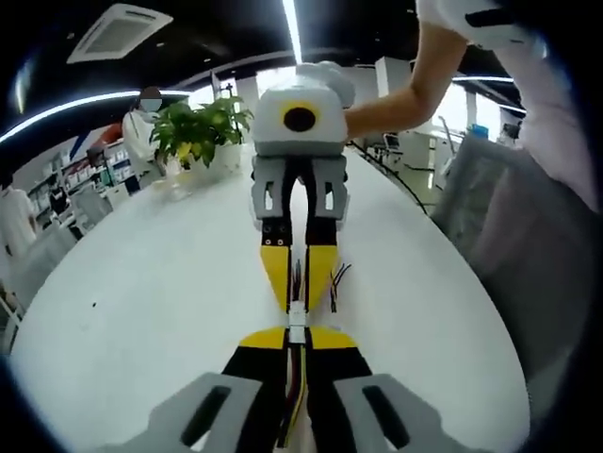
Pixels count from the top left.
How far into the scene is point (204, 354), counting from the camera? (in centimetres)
14.6 cm.

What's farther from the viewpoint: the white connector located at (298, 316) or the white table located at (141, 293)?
The white table lies farther out.

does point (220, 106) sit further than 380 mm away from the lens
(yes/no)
yes

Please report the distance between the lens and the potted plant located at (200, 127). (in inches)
Estimated at 19.5 in.

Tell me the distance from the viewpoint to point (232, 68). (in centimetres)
397.0 cm from the camera.

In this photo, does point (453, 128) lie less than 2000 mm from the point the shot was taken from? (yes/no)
no

